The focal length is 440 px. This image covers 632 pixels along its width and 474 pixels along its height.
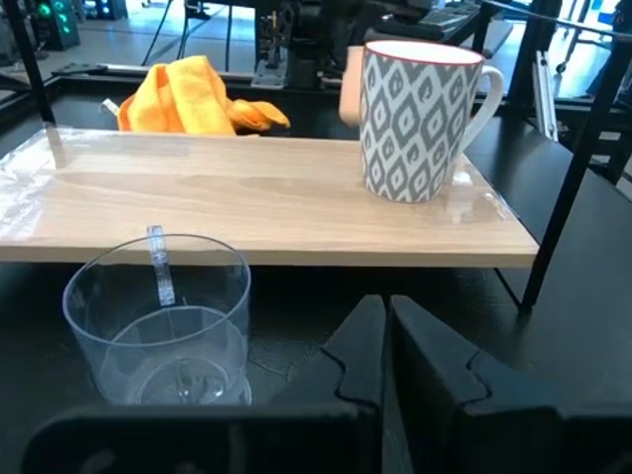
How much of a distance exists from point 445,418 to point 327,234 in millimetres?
228

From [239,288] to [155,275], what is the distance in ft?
0.16

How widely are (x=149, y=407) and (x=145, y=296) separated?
19.7cm

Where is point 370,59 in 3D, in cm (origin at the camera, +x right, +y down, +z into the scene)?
(3.7, -11.9, 28.9)

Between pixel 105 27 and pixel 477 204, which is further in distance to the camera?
pixel 105 27

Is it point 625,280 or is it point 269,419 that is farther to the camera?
point 625,280

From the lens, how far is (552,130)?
63.9 cm

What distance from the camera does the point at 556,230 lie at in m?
0.27

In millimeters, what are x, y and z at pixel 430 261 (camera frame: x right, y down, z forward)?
(76, 16, 282)

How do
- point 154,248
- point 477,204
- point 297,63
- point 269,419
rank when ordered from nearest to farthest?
point 269,419 < point 154,248 < point 477,204 < point 297,63

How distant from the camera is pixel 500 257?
0.28 meters

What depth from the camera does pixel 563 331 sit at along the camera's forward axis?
28.7 cm

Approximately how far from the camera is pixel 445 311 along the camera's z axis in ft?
1.00

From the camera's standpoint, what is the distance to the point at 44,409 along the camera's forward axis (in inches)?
9.07

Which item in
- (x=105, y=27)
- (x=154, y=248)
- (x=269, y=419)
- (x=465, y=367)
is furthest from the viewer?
(x=105, y=27)

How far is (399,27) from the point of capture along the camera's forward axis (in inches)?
20.77

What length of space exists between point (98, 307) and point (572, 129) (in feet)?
2.68

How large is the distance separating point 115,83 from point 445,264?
0.63 m

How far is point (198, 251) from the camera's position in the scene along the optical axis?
0.711 feet

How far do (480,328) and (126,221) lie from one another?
0.25 meters

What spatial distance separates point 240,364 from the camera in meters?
0.20

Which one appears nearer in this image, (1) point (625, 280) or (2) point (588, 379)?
(2) point (588, 379)

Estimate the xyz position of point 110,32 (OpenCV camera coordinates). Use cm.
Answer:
(-263.0, -262.4, 576.9)
